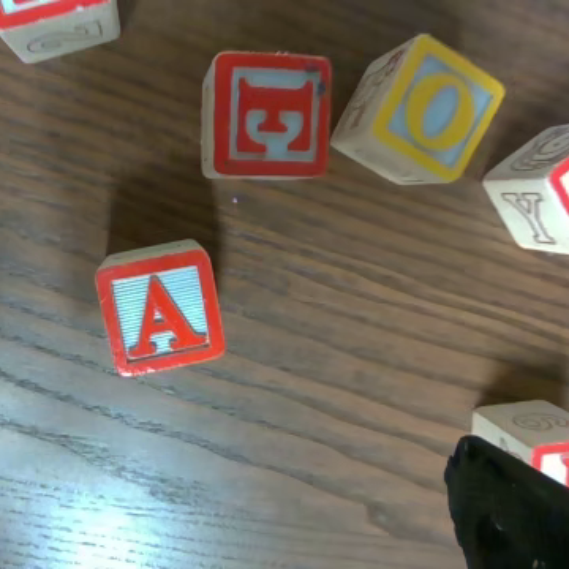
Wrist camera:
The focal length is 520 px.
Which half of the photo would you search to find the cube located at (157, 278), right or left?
left
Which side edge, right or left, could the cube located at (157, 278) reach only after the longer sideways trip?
right
